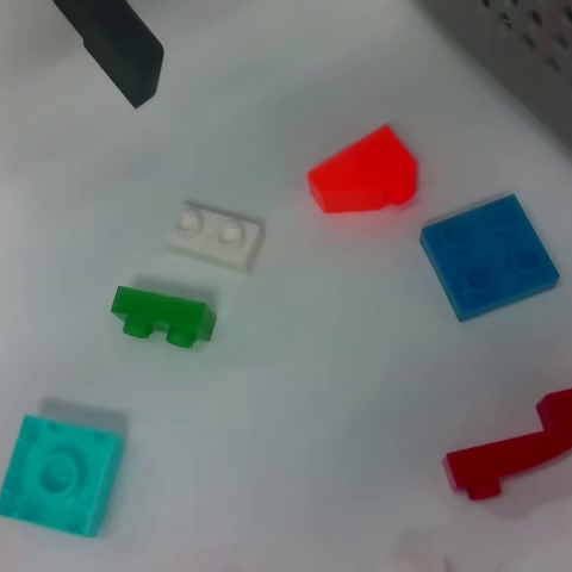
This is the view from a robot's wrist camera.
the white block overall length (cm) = 3
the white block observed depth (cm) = 25
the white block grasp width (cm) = 2
